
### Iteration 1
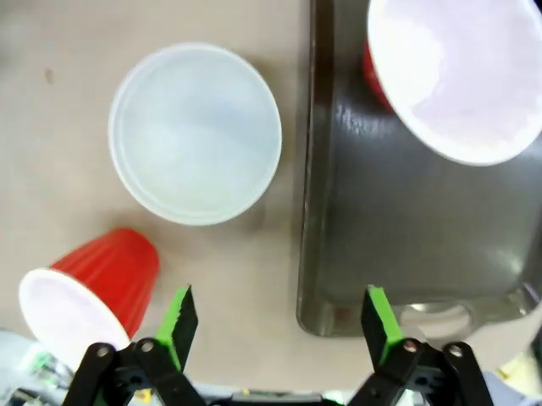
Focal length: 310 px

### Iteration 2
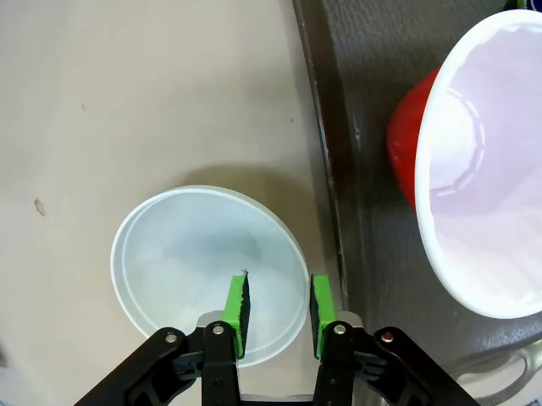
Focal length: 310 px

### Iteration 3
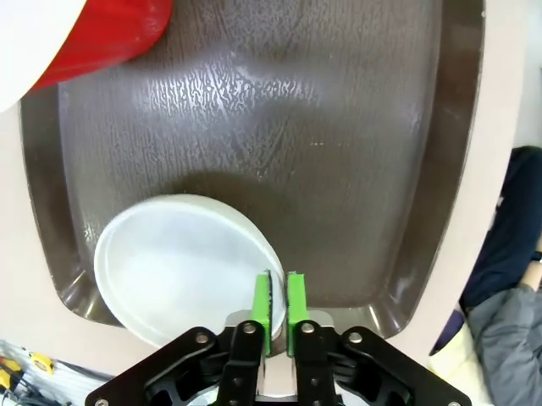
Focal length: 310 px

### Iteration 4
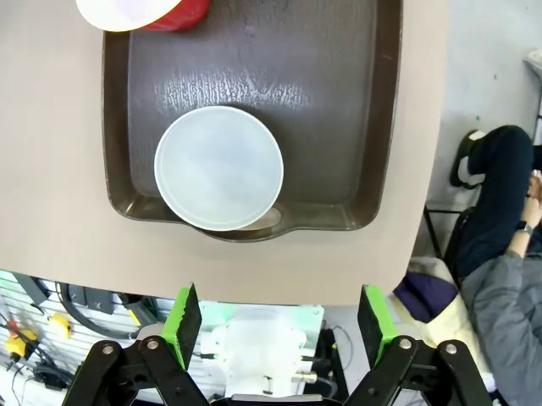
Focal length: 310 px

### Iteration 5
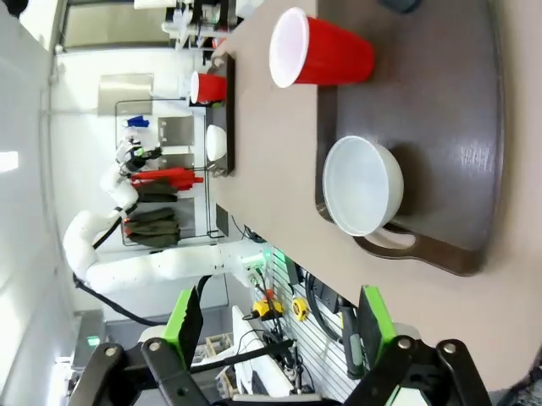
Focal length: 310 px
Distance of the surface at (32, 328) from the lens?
The depth of the surface at (32, 328) is 251.6 centimeters.
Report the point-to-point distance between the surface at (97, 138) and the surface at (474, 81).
The direct distance between the surface at (97, 138) and the surface at (474, 81) works out to 409.3 centimeters.
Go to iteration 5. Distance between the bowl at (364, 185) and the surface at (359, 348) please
The Euclidean distance from the bowl at (364, 185) to the surface at (359, 348) measures 41.5 centimeters.
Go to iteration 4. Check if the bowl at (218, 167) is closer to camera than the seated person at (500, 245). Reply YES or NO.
YES
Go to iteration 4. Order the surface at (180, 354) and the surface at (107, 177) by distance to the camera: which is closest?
Comparing the surface at (180, 354) and the surface at (107, 177), the smaller distance from the camera belongs to the surface at (180, 354).
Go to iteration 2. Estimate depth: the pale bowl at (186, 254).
The range from the camera to the pale bowl at (186, 254) is 20.0 centimeters.
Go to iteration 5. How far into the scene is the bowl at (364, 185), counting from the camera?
The bowl at (364, 185) appears at a camera distance of 37.4 centimeters.
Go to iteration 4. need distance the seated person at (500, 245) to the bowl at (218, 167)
The distance of the seated person at (500, 245) from the bowl at (218, 167) is about 88.7 centimeters.
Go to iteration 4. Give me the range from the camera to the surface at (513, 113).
The depth of the surface at (513, 113) is 115.2 centimeters.
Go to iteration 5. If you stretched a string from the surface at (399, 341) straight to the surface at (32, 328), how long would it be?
A string stretched from the surface at (399, 341) to the surface at (32, 328) would measure 387.6 centimeters.
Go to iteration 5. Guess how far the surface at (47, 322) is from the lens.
The camera is separated from the surface at (47, 322) by 288.0 centimeters.
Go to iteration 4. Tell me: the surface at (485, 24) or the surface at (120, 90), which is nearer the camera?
Of the two, the surface at (485, 24) and the surface at (120, 90), the one nearest the camera is the surface at (120, 90).
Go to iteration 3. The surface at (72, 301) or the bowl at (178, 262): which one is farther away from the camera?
Checking the surface at (72, 301) against the bowl at (178, 262), the farther from the camera turns out to be the surface at (72, 301).
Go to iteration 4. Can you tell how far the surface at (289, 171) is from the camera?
The camera is separated from the surface at (289, 171) by 31.6 centimeters.
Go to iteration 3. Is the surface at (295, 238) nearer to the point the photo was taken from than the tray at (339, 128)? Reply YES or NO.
NO
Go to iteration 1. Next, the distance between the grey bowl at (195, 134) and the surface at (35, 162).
The direct distance between the grey bowl at (195, 134) and the surface at (35, 162) works out to 18.0 centimeters.
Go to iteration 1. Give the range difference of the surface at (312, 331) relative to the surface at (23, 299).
From the camera, the surface at (312, 331) is more distant than the surface at (23, 299) by 8.9 centimeters.
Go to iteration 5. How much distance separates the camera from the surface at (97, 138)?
The scene depth at the surface at (97, 138) is 343.1 centimeters.
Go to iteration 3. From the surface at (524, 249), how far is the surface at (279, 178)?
A straight line from the surface at (524, 249) to the surface at (279, 178) would be 85.7 centimeters long.
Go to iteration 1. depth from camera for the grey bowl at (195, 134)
The estimated depth of the grey bowl at (195, 134) from the camera is 22.4 centimeters.
